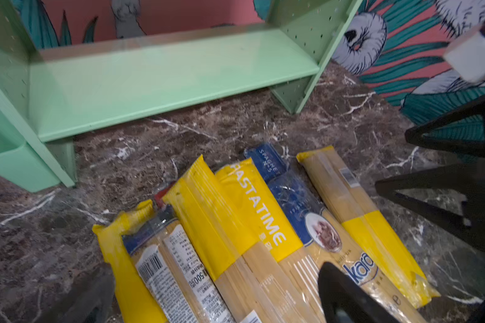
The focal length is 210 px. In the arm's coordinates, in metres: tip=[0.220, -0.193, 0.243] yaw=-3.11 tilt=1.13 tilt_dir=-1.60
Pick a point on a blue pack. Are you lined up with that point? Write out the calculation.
Blue pack: at (268, 162)
Where the gripper would land, going straight down: (194, 307)
Offset right in the image ≈ 0.128 m
Offset up in the image ≈ 0.208 m
Image right, in the arm's axes = (cos(yaw), sin(yaw)) = (cos(-3.11), sin(-3.11)) = (-1.000, -0.032)
Image up, in the arm's axes = (-sin(yaw), cos(yaw)) = (0.032, -1.000)
Move = offset right × image right + offset up × image up = 0.128 × (-1.000, -0.032) + 0.208 × (0.032, -1.000) = (-0.121, -0.212) m
Target = tip + move = (0.220, -0.193) + (-0.121, -0.212) = (0.099, -0.405) m
Distance to move = √((-0.121)² + (-0.212)²) = 0.244 m
Lined up (within 0.02 m)? 0.244 ≥ 0.02, so no
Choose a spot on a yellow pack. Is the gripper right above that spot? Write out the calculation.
Yellow pack: at (239, 178)
Where the gripper would land, going straight down: (194, 307)
Offset right in the image ≈ 0.062 m
Offset up in the image ≈ 0.151 m
Image right, in the arm's axes = (cos(yaw), sin(yaw)) = (cos(-3.11), sin(-3.11)) = (-1.000, -0.032)
Image up, in the arm's axes = (-sin(yaw), cos(yaw)) = (0.032, -1.000)
Move = offset right × image right + offset up × image up = 0.062 × (-1.000, -0.032) + 0.151 × (0.032, -1.000) = (-0.057, -0.153) m
Target = tip + move = (0.220, -0.193) + (-0.057, -0.153) = (0.163, -0.346) m
Distance to move = √((-0.057)² + (-0.153)²) = 0.163 m
Lined up (within 0.02 m)? 0.163 ≥ 0.02, so no
